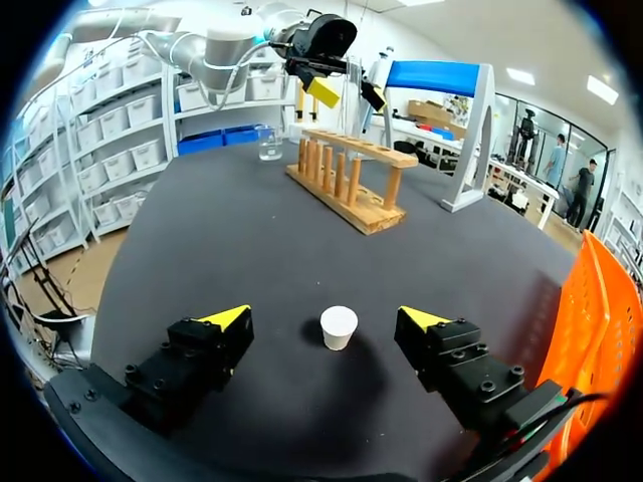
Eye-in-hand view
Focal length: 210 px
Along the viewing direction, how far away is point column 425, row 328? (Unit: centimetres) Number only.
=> 7.6
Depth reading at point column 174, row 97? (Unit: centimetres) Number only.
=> 119.2
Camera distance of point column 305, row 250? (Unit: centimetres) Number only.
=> 20.8
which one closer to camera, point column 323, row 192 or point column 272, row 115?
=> point column 323, row 192
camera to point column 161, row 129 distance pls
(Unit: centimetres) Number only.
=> 143.3
